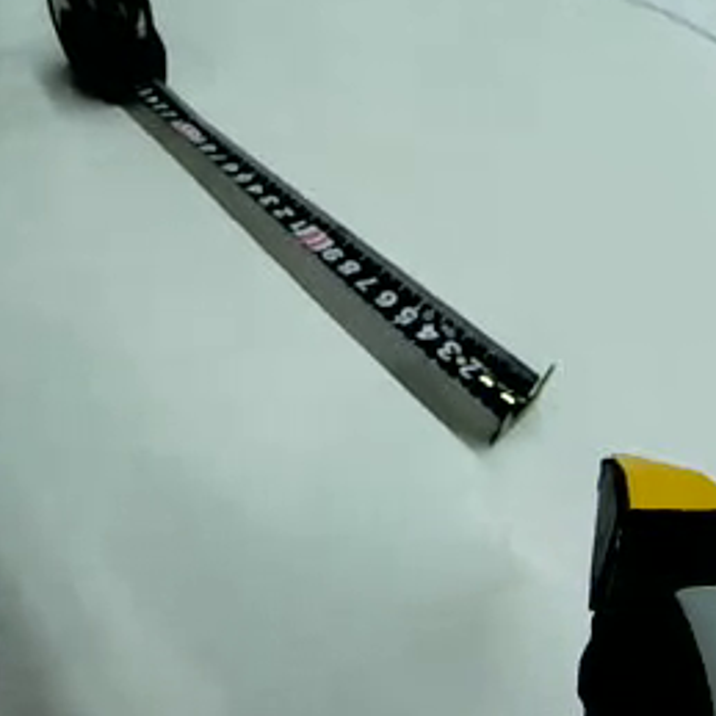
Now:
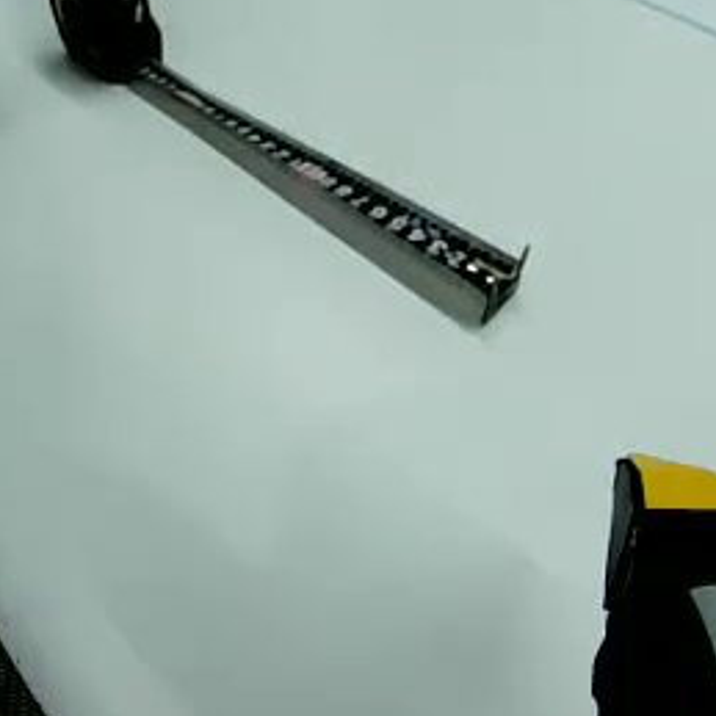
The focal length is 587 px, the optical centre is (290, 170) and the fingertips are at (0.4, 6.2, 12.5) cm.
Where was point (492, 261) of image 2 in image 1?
[510, 374]
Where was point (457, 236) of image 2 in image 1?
[474, 339]
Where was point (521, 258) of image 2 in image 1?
[543, 375]
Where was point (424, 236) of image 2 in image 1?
[436, 334]
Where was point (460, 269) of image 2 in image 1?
[471, 381]
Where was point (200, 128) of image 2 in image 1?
[197, 167]
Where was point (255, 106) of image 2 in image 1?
[258, 145]
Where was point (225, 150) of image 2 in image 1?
[222, 196]
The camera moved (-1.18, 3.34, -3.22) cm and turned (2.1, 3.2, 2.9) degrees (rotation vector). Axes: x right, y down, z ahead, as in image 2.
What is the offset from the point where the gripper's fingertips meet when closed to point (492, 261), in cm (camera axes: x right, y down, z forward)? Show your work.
In image 1: (510, 374)
Lens distortion: too large to triangulate
Depth by eye ≈ 20.2 cm
Right of the camera ≈ 7.3 cm
Down from the camera ≈ 3.3 cm
Offset = (right, down, depth) - fingertips = (7.3, 3.3, 20.2) - (0.4, 6.2, 12.5) = (6.9, -2.9, 7.7) cm
Between the fingers? no
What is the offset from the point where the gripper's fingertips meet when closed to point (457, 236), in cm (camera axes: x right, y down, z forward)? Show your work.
In image 1: (474, 339)
Lens distortion: large, but it mostly cancels out here
Corrected for the turn = (474, 339) rotated by (-2.1, -3.2, -2.9) degrees = (449, 351)
Parallax in y = 351 - 236 = 115 px
Pixels from centre = 351 - 170 = 181 px
Depth = (focal length × move down - pixels from centre × move ahead) / parallax = (587 × 3.34 - 181 × (-3.22)) / 115 = (1960.58 - (-582.82)) / 115 = 2543.4 / 115 = 22.1 cm
Right of the camera ≈ 6.5 cm
Down from the camera ≈ 2.6 cm
Offset = (right, down, depth) - fingertips = (6.5, 2.6, 22.1) - (0.4, 6.2, 12.5) = (6.1, -3.6, 9.6) cm
Between the fingers? no
